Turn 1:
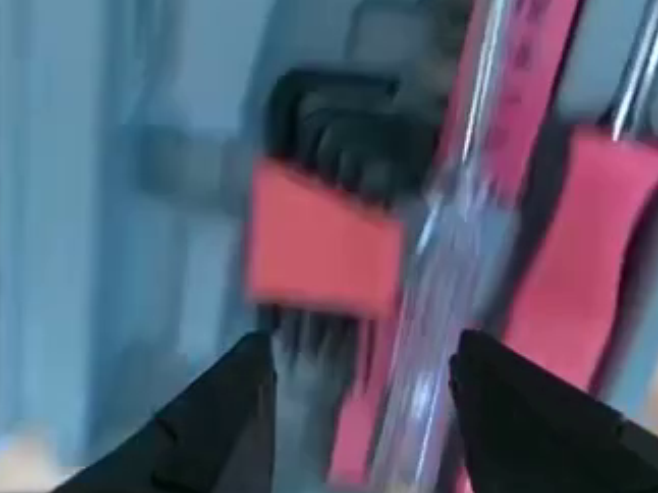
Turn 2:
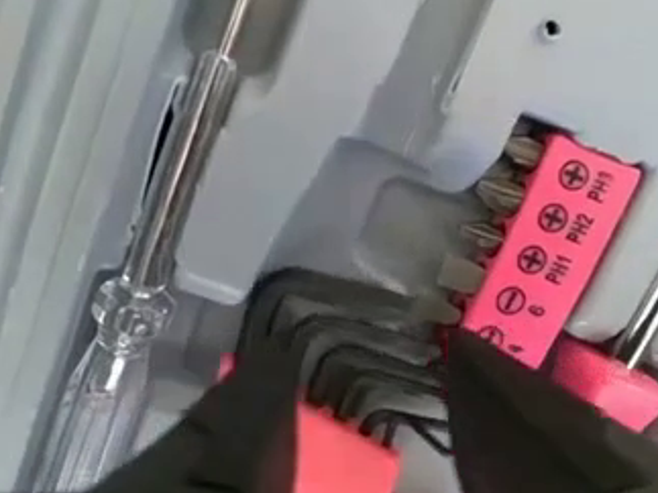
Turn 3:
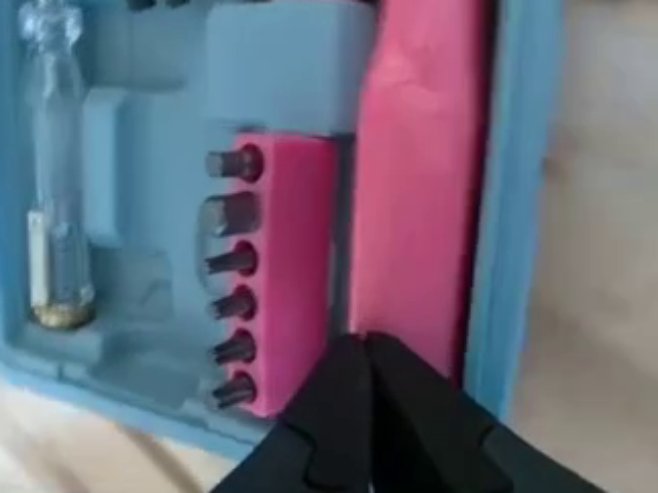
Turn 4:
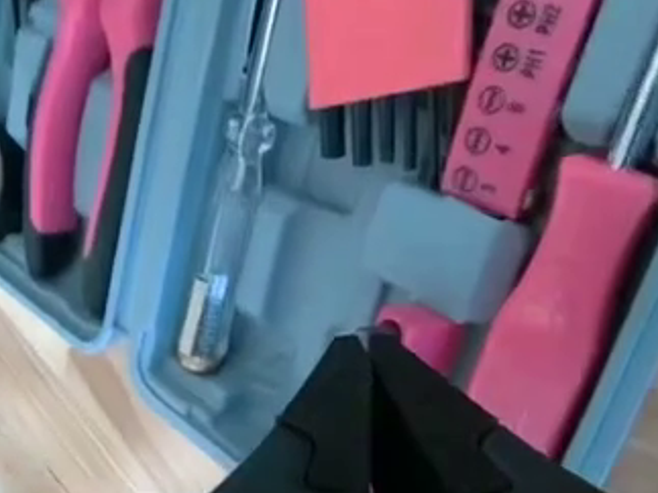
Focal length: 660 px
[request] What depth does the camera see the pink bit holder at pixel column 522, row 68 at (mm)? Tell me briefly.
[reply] 120 mm.
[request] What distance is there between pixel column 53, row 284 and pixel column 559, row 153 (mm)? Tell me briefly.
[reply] Roughly 162 mm.
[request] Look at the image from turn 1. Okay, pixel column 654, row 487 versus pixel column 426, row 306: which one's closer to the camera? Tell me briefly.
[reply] Pixel column 654, row 487, I think.
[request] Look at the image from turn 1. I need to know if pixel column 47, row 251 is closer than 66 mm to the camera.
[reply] No.
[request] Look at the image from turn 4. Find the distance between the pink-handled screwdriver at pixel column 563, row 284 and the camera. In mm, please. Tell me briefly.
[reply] Somewhere near 114 mm.
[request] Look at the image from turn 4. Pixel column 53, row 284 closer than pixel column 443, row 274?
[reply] No.
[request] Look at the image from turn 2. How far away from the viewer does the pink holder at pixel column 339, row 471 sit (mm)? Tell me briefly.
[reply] 102 mm.
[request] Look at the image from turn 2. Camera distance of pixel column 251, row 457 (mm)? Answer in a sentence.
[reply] The depth is 66 mm.
